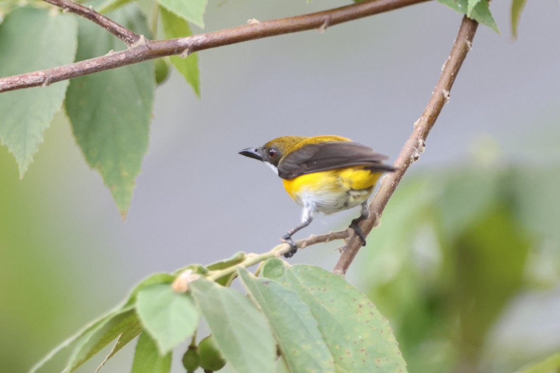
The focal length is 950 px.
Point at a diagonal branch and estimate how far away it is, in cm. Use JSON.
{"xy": [413, 139], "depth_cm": 46.8}
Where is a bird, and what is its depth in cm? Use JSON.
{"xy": [323, 175], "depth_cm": 56.7}
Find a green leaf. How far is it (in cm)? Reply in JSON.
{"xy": [112, 108], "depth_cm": 48.6}
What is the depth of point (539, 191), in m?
0.56
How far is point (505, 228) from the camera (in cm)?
58.8
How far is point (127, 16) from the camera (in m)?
0.50
